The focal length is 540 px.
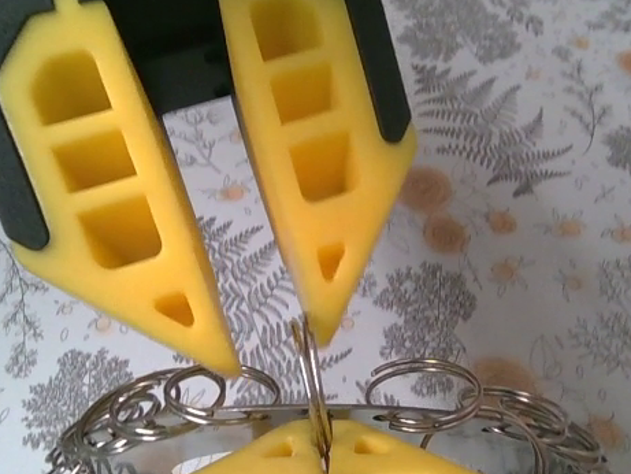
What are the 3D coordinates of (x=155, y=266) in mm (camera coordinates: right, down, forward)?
(-25, 5, 85)

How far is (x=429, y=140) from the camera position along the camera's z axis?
0.398 metres

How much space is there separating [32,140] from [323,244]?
0.158 ft

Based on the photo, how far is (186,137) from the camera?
40.6 centimetres

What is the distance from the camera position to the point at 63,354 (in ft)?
0.998

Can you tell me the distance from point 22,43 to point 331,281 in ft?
0.202

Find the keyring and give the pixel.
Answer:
(423,414)

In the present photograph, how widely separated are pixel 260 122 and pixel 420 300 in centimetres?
25.0

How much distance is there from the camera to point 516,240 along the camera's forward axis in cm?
34.3

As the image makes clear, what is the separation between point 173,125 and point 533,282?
28.3cm

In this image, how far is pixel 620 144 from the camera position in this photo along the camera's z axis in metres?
0.392

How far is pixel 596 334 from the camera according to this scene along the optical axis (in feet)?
0.994

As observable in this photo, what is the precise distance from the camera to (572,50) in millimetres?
459

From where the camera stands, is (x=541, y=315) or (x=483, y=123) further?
(x=483, y=123)

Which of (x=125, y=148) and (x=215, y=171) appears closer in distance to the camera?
(x=125, y=148)

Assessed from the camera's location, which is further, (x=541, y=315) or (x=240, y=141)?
(x=240, y=141)

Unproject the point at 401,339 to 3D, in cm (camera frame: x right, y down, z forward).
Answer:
(4.9, 5.8, 30.5)

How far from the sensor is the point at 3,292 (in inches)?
12.96
